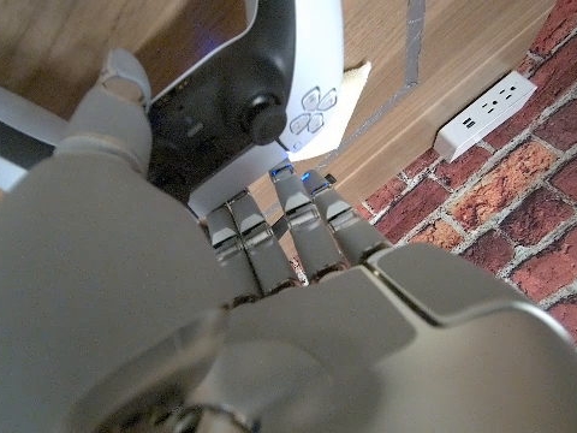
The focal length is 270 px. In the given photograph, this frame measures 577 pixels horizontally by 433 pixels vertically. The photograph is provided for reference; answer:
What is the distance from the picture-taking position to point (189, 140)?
0.109m

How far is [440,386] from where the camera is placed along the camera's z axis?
0.049 meters

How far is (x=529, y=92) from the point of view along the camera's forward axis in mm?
482

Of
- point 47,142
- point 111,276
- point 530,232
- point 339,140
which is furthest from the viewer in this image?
point 530,232

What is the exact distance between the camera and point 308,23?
9.5cm

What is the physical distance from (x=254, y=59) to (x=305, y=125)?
34 mm

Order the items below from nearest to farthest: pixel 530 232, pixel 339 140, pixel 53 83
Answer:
pixel 53 83 → pixel 339 140 → pixel 530 232

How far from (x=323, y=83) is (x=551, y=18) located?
2.137ft

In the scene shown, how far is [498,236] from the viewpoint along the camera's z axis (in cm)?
52.6

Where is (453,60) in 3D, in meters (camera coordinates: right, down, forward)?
(0.203, -0.178, 0.358)

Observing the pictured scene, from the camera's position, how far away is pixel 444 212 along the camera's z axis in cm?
56.9

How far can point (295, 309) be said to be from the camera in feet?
0.200

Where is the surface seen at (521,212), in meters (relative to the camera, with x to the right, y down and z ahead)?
(0.410, -0.006, 0.517)

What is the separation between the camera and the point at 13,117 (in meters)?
0.096

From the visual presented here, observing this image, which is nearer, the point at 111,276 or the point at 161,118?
the point at 111,276

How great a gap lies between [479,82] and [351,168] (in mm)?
239

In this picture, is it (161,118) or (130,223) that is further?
(161,118)

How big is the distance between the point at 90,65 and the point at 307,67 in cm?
11.5

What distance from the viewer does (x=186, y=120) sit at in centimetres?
10.6

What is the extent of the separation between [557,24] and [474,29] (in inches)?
12.91

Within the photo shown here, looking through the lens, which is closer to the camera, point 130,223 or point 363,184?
point 130,223

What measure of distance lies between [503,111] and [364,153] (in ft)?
0.875

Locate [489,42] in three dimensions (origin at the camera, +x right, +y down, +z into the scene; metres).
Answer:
(0.260, -0.208, 0.382)
